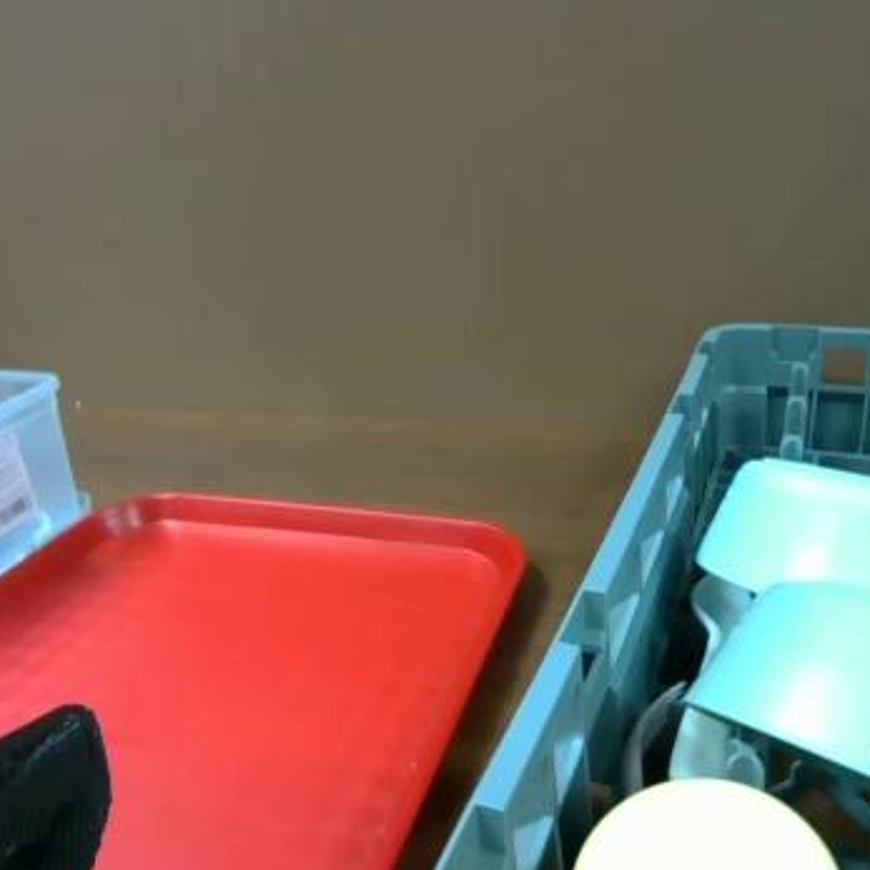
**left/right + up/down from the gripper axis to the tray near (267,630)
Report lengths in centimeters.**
left 12.4 and down 19.6

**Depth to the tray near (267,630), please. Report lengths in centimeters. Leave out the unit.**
43.2

